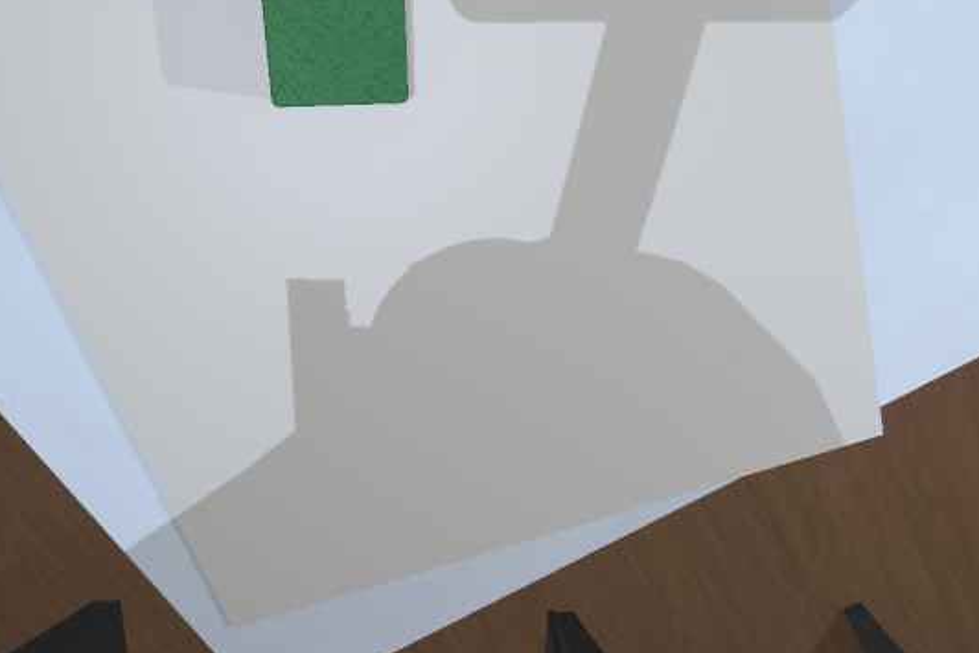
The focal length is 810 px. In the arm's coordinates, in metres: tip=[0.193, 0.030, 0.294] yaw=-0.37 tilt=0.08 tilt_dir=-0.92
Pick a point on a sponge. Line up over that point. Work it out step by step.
Sponge: pixel (334, 11)
Going straight down, the gripper lands at: (373, 234)
Offset right in the image ≈ -0.014 m
Offset up in the image ≈ 0.099 m
Image right, in the arm's axes = (cos(yaw), sin(yaw)) = (cos(-0.37), sin(-0.37)) = (0.932, -0.362)
Image up, in the arm's axes = (-sin(yaw), cos(yaw)) = (0.362, 0.932)
Move = offset right * image right + offset up * image up = -0.014 * (0.932, -0.362) + 0.099 * (0.362, 0.932) = (0.023, 0.097) m
New position = tip + move = (0.193, 0.030) + (0.023, 0.097) = (0.216, 0.127) m
Distance to move = sqrt(0.023^2 + 0.097^2) = 0.100 m
Already lined up (within 0.02 m)? 0.100 >= 0.02, so no
